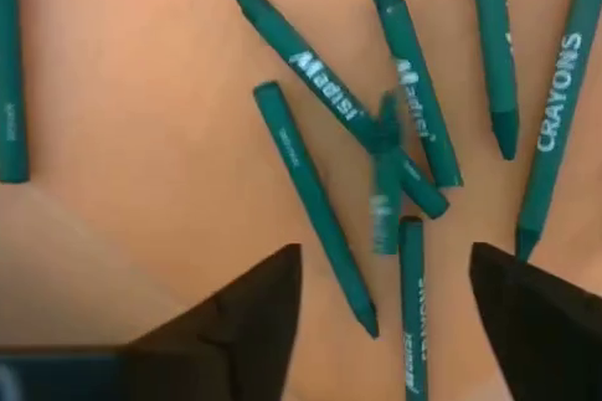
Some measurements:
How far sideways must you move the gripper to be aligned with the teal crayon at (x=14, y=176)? 11.3 cm to the left
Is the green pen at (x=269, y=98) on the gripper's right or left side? left
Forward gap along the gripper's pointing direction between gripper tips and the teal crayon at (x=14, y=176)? 1.8 cm
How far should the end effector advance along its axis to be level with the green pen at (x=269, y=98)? 1.7 cm
